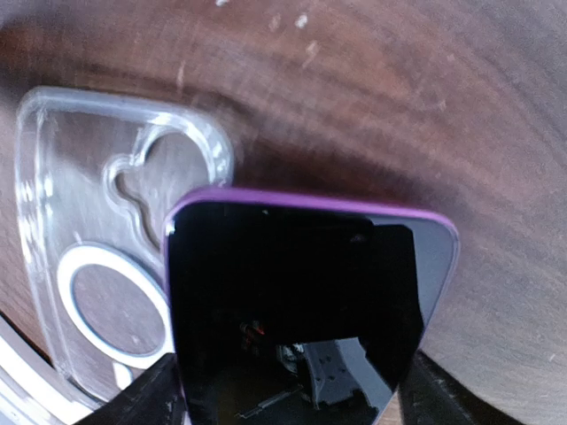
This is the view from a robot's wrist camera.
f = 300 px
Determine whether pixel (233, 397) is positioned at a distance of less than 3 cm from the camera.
nope

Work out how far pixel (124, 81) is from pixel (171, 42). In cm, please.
approximately 1.8 cm

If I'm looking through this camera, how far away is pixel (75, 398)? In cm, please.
approximately 12.0 cm

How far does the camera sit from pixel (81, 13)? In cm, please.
approximately 6.7 cm

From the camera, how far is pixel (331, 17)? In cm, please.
approximately 6.4 cm

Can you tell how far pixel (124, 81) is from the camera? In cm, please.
approximately 7.3 cm

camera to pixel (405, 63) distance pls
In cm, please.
approximately 6.6 cm

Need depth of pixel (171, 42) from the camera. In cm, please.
approximately 6.9 cm

